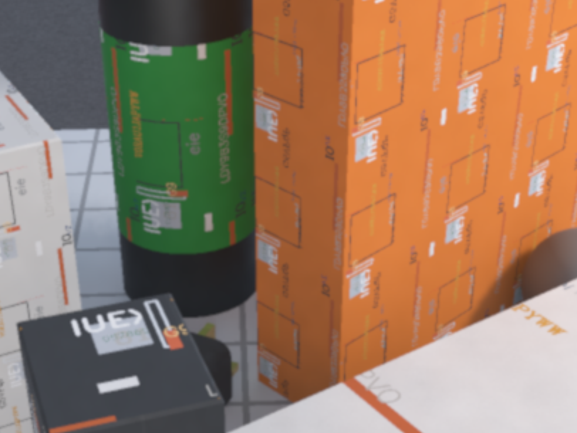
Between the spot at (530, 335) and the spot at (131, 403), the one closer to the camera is the spot at (131, 403).
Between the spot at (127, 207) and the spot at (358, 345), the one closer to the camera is the spot at (358, 345).
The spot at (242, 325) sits fifty-eight centimetres from the camera.
